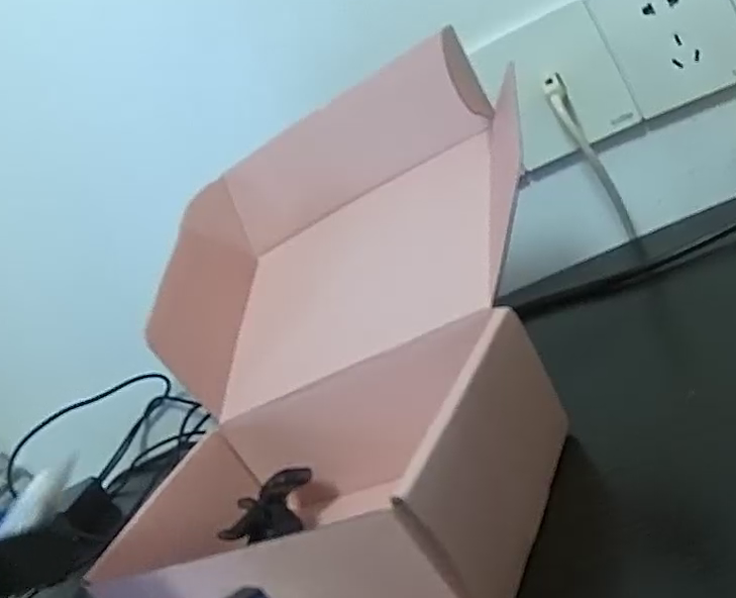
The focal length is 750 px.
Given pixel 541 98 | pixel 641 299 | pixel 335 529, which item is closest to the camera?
pixel 335 529

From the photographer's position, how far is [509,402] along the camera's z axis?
0.811 feet

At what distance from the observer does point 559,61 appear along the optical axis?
0.450m

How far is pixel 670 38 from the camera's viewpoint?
0.421 m

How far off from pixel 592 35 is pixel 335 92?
0.583 ft

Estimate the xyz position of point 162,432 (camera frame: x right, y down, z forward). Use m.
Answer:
(-0.196, 0.118, 0.677)

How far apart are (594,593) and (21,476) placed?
2.414 ft

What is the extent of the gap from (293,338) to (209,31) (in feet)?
0.951

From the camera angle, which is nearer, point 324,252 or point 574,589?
point 574,589

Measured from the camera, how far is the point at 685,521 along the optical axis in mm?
197

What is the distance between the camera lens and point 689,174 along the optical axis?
1.456 ft

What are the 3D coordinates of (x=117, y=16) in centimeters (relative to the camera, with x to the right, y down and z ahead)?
(-20.7, -22.9, 55.0)

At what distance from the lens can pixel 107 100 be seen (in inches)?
22.76

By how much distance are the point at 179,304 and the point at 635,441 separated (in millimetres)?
236

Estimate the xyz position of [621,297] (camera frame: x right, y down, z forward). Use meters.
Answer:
(0.134, -0.003, 0.383)

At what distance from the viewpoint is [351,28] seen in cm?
49.5

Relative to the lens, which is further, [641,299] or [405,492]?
[641,299]

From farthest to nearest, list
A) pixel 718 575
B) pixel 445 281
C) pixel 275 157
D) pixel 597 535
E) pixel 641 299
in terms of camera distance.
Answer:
pixel 275 157 > pixel 641 299 > pixel 445 281 > pixel 597 535 > pixel 718 575

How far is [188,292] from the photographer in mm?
388

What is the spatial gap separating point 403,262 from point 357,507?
11.2 cm

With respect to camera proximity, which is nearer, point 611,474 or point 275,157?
point 611,474

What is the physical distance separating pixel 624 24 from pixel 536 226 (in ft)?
0.487

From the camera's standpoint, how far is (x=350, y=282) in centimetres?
35.4
